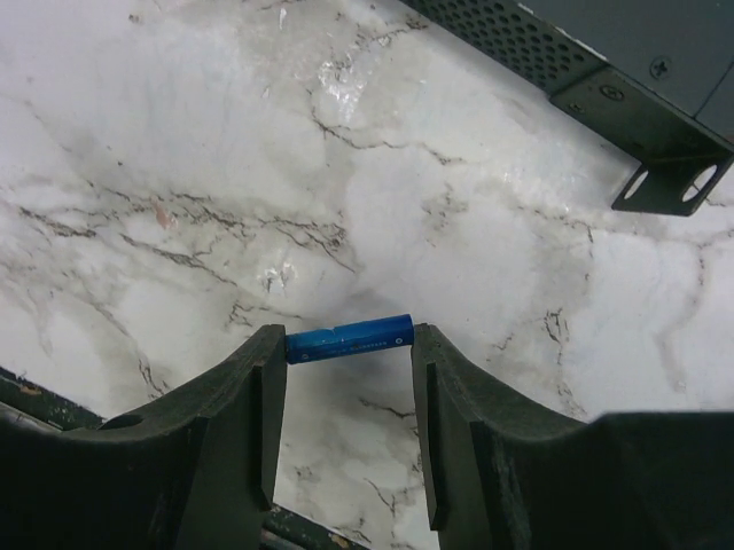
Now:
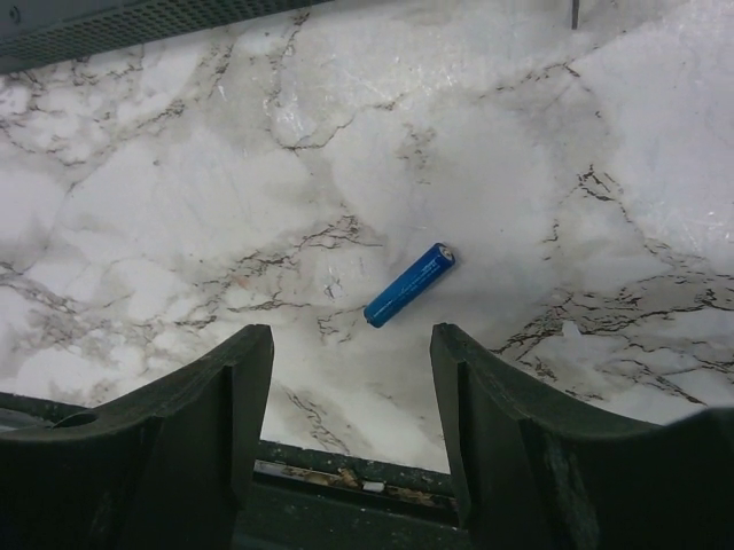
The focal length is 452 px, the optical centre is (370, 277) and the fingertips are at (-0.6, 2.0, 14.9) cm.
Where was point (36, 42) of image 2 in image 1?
out of view
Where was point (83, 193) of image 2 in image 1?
out of view
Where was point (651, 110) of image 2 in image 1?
[618, 296]
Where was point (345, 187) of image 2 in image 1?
[355, 199]
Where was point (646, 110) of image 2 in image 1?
[615, 294]
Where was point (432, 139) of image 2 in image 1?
[461, 212]
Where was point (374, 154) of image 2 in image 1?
[402, 189]
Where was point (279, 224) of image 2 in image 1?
[256, 187]
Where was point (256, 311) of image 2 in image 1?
[160, 256]
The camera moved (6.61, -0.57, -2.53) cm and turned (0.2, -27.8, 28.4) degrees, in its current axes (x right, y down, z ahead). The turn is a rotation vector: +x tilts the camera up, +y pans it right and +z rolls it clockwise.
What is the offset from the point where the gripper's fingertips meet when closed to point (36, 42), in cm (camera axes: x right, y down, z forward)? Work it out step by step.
In image 1: out of view, so can't triangulate
Estimated depth ≈ 17.5 cm
Right of the camera ≈ -13.1 cm
Down from the camera ≈ -9.2 cm
Offset = (right, down, depth) - fingertips = (-13.1, -9.2, 17.5) - (-0.6, 2.0, 14.9) = (-12.5, -11.2, 2.6) cm
Is that point where the fingertips would close? no
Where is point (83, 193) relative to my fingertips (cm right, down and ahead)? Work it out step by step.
In image 1: out of view, so can't triangulate
Estimated depth ≈ 23.8 cm
Right of the camera ≈ -15.3 cm
Down from the camera ≈ -4.5 cm
Offset = (right, down, depth) - fingertips = (-15.3, -4.5, 23.8) - (-0.6, 2.0, 14.9) = (-14.7, -6.5, 8.9) cm
Is that point where the fingertips would close? no
